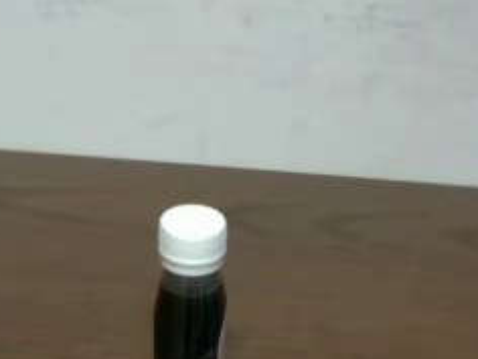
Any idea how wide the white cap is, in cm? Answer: The white cap has a width of 2.8 cm.
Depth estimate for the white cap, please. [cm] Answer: The camera's distance to the white cap comes out to 28.1 cm.
